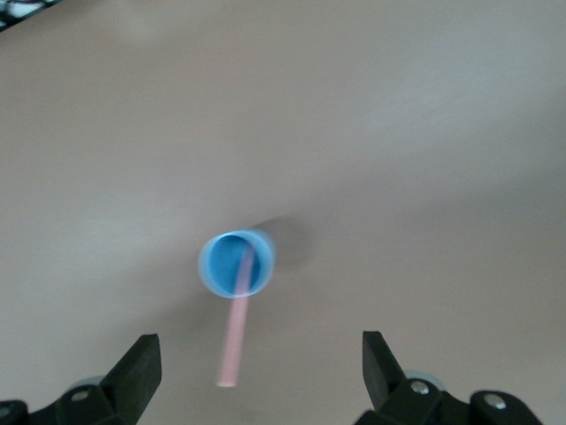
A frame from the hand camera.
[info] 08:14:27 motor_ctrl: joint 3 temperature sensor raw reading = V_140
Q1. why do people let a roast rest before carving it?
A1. resting lets the juices settle back into the meat so less runs out when you cut it.

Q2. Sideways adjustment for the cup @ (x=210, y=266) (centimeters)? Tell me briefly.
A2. Relative to the jaws, the side-to-side position of the cup @ (x=210, y=266) is 7.3cm to the left.

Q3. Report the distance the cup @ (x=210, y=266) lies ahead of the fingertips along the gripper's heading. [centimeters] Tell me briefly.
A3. The along-axis distance from the fingertips to the cup @ (x=210, y=266) works out to 23.3cm.

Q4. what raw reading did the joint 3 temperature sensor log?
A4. the joint 3 temperature sensor logged a raw reading of V_140.

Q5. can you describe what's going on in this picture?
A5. a blue cup sits on a plain, pale greyish surface with a pink stick-like item poking out of it. two black gripper fingers show at the bottom edge, and a bit of something dark is visible in the top left corner.

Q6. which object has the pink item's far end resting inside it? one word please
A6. cup

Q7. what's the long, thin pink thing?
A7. it looks like a pink straw or stick.

